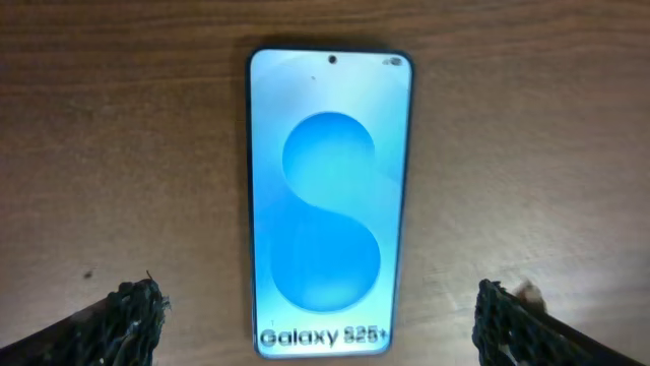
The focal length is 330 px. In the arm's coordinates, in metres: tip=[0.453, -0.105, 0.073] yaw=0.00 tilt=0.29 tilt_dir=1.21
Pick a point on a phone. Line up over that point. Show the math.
Phone: at (330, 95)
Spot straight below the gripper: (309, 226)
Error right in the picture ≈ 0.009 m
Error up in the picture ≈ 0.063 m
Picture right, in the arm's axes = (cos(yaw), sin(yaw)) = (cos(0.00), sin(0.00)) = (1.000, 0.000)
Picture up, in the arm's axes = (-sin(yaw), cos(yaw)) = (0.000, 1.000)
Move = error right × picture right + error up × picture up = 0.009 × (1.000, 0.000) + 0.063 × (0.000, 1.000) = (0.009, 0.063) m
Target = tip + move = (0.453, -0.105) + (0.009, 0.063) = (0.462, -0.042) m
Distance to move = √(0.009² + 0.063²) = 0.064 m
Lined up to begin with (within 0.02 m)? 0.064 ≥ 0.02, so no
